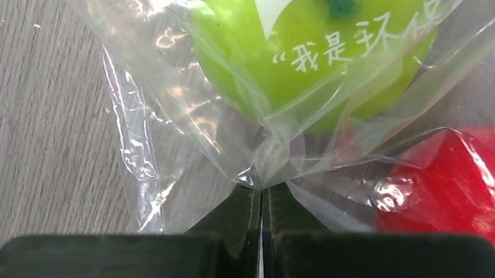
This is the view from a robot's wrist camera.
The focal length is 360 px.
Input: Which way, right or left, should the robot turn its wrist to bring the green apple to the middle of the picture?
Output: Right
Input: If a person looks straight into the lens, is the red fake fruit at [491, 182] on their right side relative to the green apple?
Output: No
Input: Which side edge of the image, left or right, would the red fake fruit at [491, 182] reach if pushed sideways along the longest route out?
Output: Left
